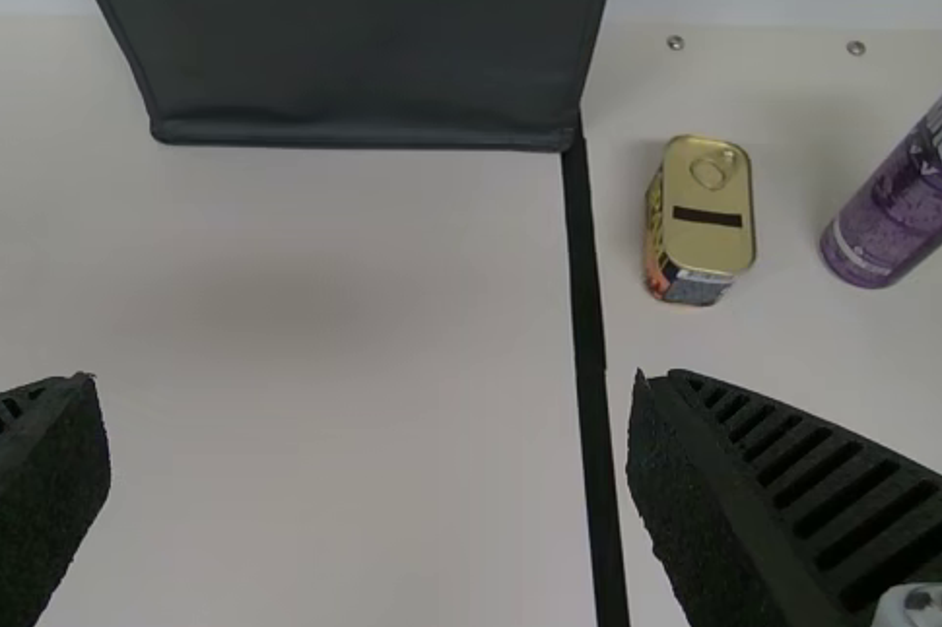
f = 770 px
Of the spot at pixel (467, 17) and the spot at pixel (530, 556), the spot at pixel (530, 556) is lower.
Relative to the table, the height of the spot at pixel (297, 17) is 11.0 cm.
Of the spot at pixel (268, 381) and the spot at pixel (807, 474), the spot at pixel (807, 474) is higher.
